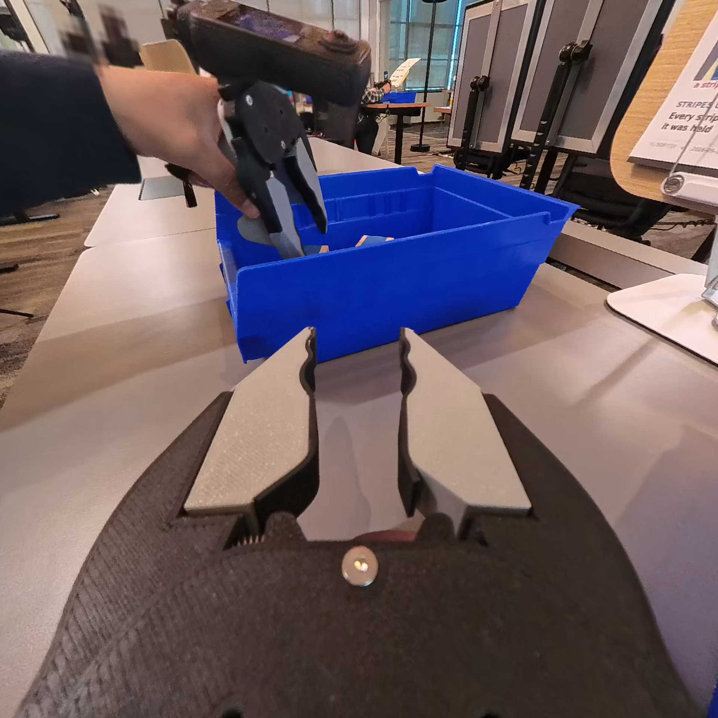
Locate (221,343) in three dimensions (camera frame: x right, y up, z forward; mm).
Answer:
(-132, 15, 288)

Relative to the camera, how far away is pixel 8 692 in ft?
0.399

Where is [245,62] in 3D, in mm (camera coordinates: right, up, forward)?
(-73, 191, 195)

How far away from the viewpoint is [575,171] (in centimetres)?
171.3

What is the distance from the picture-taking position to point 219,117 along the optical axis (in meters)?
0.220

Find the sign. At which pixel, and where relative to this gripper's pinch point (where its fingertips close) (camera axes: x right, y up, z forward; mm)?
(684, 105), offset (246, 177, 75)

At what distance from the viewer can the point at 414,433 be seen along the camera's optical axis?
79 mm

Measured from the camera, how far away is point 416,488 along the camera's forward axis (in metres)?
0.071

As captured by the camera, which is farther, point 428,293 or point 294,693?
point 428,293

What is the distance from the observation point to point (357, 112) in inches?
72.80

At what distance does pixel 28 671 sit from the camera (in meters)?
0.126

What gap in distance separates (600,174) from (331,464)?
219.7cm

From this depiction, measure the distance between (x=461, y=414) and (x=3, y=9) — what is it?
20.114ft

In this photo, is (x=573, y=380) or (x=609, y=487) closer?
(x=609, y=487)

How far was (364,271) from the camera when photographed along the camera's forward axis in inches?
8.33

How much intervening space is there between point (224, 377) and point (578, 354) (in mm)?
310

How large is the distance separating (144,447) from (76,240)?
350.9 centimetres
